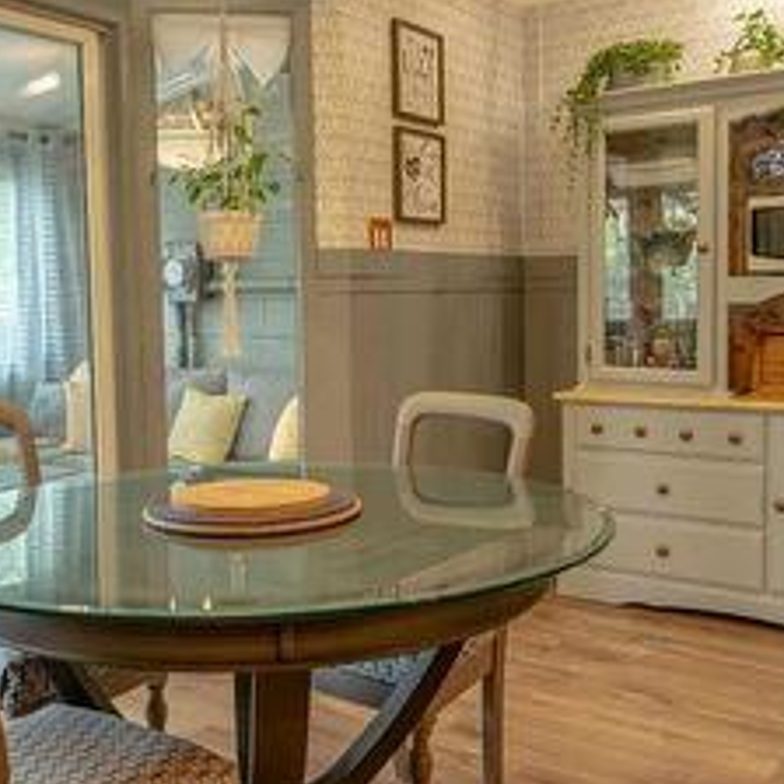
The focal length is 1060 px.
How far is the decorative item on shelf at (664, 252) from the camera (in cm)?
374.0
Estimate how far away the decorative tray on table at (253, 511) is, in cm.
179.0
